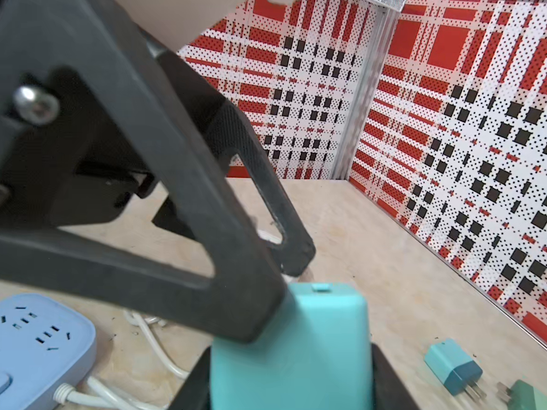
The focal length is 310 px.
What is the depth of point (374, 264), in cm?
52.0
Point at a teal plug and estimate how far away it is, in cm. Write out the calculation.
Position in the image: (455, 369)
Opposite edges: (443, 384), (472, 359)
Span in pixels = √((472 − 443)² + (384 − 359)²) = 38 px
Physical span ≈ 4.3 cm
Depth = focal length × physical span ÷ span in pixels = 310 × 4.3 ÷ 38 = 35.1 cm
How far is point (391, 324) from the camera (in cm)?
41.2
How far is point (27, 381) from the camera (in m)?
0.226
